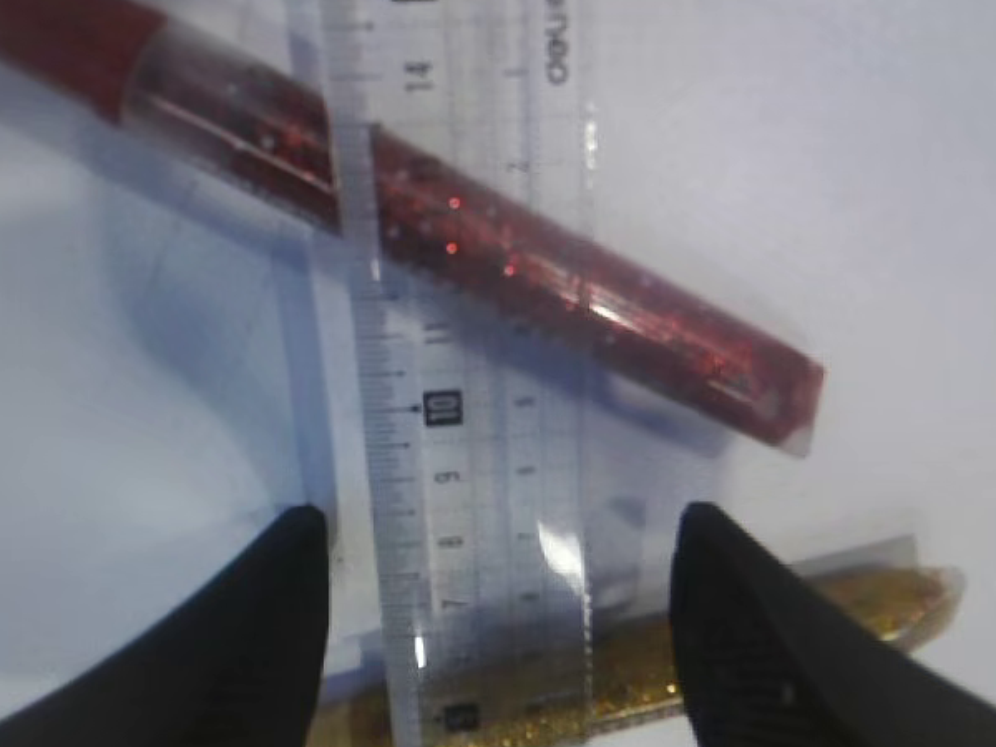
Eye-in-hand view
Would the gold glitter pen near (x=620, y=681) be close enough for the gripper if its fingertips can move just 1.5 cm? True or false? false
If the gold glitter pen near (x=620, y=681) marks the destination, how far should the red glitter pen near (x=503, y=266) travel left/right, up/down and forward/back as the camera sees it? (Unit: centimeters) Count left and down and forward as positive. -1.8, +6.0, +2.4
